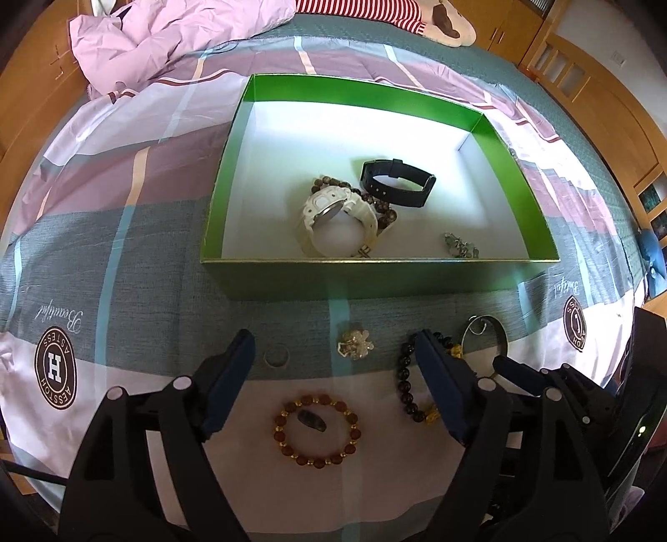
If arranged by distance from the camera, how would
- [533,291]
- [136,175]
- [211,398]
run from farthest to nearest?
[533,291]
[136,175]
[211,398]

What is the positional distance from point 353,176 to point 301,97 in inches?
4.08

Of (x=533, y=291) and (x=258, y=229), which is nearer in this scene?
(x=258, y=229)

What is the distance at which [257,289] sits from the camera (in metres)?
0.158

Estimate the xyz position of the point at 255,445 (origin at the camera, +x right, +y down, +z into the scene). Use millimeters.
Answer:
(-55, 126, 142)

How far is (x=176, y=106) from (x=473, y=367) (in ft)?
1.572

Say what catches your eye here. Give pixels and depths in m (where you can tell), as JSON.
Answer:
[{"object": "white watch", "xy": [338, 221], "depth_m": 0.222}, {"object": "black watch", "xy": [398, 184]}, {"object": "bedspread", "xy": [125, 250], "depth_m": 0.178}, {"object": "green box", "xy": [375, 273], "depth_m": 0.146}]

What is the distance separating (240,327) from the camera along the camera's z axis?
0.174 metres

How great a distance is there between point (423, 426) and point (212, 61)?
0.599 m

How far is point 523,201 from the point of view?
20.4 cm

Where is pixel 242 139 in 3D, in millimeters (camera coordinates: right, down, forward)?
(-79, -111, 196)

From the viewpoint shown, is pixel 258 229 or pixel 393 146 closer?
pixel 258 229

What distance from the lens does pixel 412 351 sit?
18.6cm

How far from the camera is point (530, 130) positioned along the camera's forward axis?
1.304ft

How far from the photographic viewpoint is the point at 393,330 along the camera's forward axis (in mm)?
192

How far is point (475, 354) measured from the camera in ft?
0.637

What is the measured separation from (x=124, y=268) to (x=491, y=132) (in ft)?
1.348

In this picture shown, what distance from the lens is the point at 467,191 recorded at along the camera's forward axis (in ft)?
0.885
